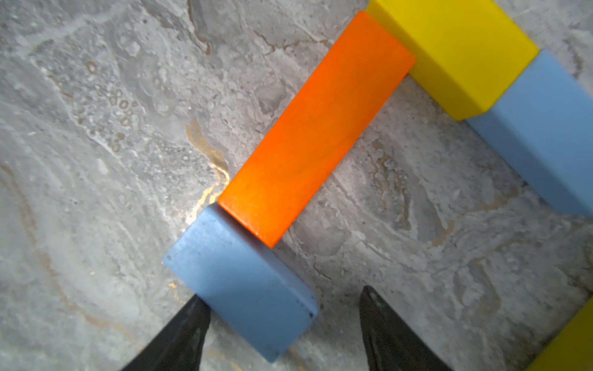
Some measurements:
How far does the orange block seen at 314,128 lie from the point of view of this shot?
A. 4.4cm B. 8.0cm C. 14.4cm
B.
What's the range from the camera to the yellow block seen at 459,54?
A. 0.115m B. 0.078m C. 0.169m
B.
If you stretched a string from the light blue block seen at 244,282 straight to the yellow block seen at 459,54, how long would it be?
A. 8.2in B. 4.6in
B.
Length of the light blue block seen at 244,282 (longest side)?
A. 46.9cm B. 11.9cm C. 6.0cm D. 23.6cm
C.
